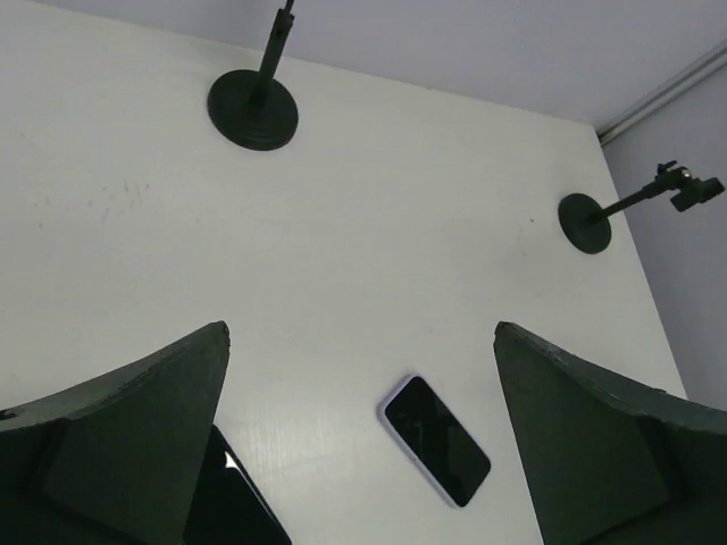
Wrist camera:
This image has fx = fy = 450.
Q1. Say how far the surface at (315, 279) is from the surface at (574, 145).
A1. About 61.1 cm, straight-line.

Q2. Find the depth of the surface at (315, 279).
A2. It's about 52.6 cm away.

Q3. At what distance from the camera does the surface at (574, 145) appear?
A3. Depth: 84.2 cm.

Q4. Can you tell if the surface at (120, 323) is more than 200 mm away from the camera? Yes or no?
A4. yes

